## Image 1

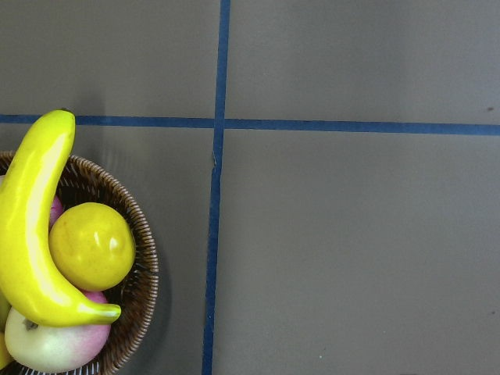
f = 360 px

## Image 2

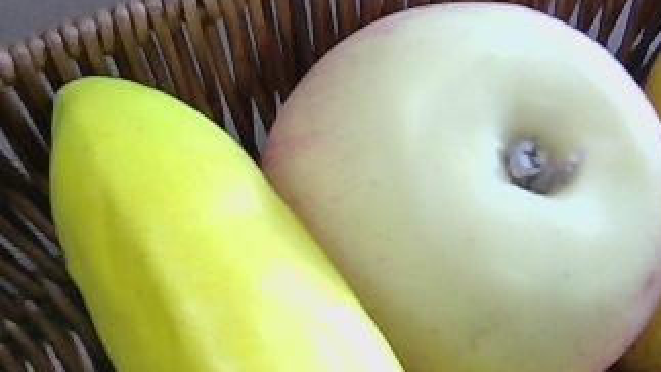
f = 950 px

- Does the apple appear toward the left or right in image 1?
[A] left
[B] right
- A
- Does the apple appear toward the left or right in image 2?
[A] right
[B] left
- A
